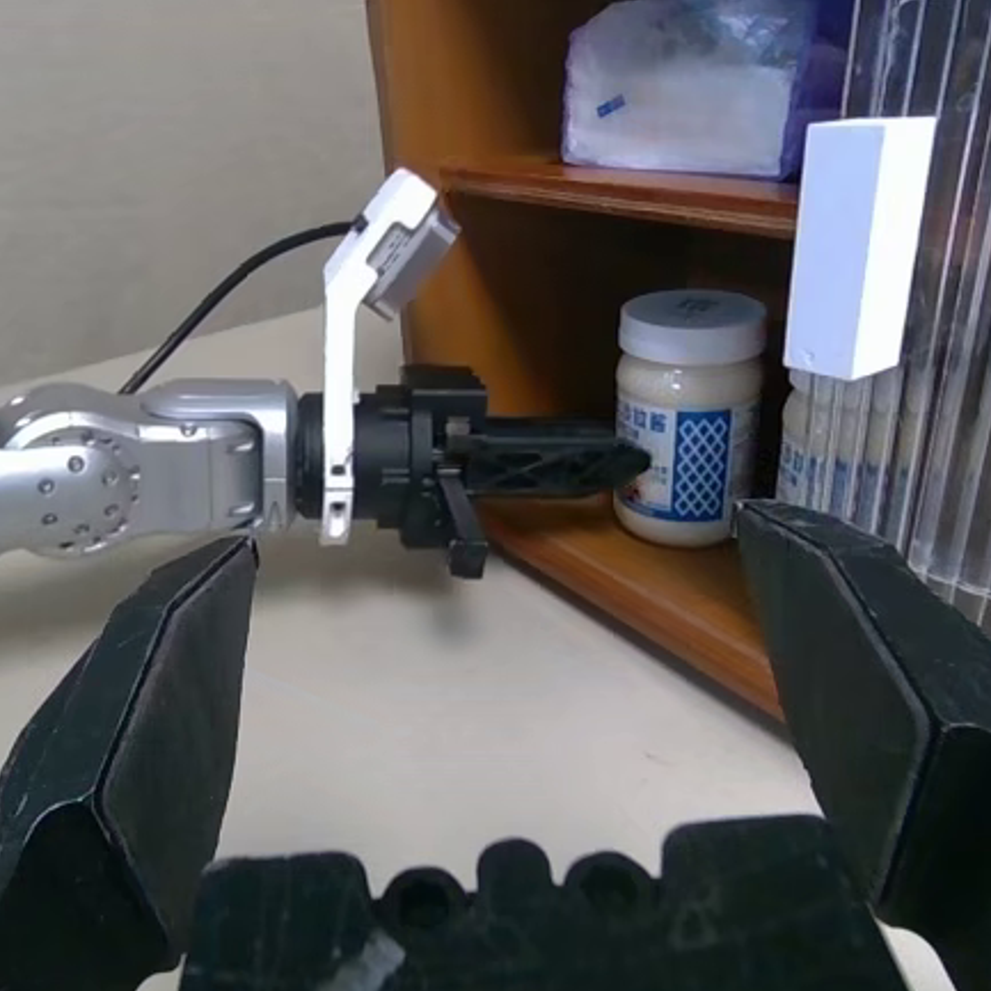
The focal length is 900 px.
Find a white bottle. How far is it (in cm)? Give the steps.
Pixel: (692, 376)
Opposite edges: (682, 546), (695, 292)
Span in pixels = √((695 − 682)² + (546 − 292)²) = 254 px
True span ≈ 9.6 cm
Depth = focal length × true span ÷ span in pixels = 900 × 9.6 ÷ 254 = 34.0 cm
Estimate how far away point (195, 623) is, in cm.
8.9
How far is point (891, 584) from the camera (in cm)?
8.1
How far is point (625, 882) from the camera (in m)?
0.06
